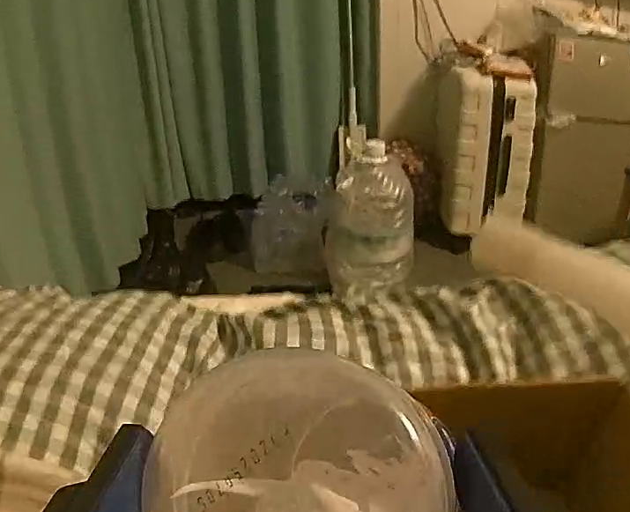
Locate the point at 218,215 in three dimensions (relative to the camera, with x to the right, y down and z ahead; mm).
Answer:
(-383, -164, 2144)

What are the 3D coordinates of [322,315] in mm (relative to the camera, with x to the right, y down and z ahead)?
(6, 48, 443)

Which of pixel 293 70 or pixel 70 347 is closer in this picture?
pixel 70 347

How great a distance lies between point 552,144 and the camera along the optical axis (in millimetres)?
1729

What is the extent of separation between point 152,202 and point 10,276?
116.9 cm

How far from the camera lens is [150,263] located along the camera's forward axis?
1.822 metres

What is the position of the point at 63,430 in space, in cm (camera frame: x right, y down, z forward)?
(-14.7, 10.0, 28.1)

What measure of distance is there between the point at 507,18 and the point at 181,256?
150.4 cm

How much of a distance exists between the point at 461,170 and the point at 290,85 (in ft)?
2.494

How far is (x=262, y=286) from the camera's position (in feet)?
5.729

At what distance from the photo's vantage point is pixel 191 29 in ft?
6.398

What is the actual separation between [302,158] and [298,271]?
2.025 ft

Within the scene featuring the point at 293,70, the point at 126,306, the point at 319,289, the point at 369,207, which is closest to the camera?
the point at 126,306

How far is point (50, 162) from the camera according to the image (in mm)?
1263

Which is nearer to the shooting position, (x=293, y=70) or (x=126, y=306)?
(x=126, y=306)

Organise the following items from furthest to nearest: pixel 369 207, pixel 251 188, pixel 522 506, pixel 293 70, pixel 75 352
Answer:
1. pixel 251 188
2. pixel 293 70
3. pixel 369 207
4. pixel 75 352
5. pixel 522 506

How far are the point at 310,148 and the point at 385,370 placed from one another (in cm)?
191.2

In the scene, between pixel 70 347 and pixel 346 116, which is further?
pixel 346 116

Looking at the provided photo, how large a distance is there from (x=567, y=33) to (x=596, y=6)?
0.469m

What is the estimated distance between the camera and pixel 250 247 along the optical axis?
1937 millimetres

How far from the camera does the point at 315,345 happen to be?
39.5 centimetres

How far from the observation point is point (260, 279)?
177.6cm

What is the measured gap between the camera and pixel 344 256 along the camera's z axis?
1680mm
